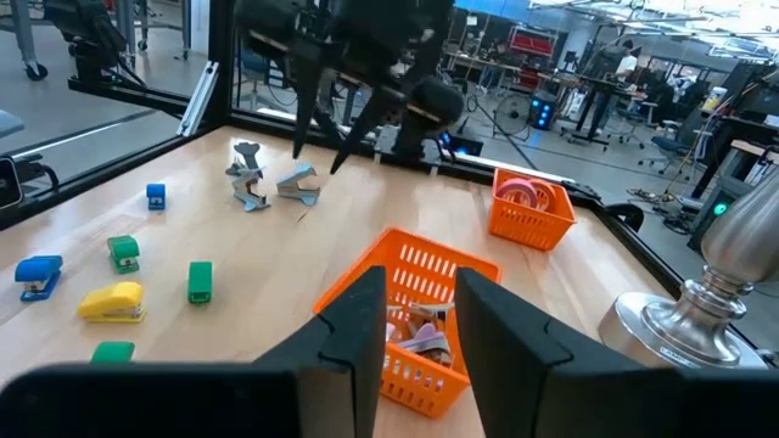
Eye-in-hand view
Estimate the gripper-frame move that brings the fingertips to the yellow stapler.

203 millimetres left, 95 millimetres down, 136 millimetres forward

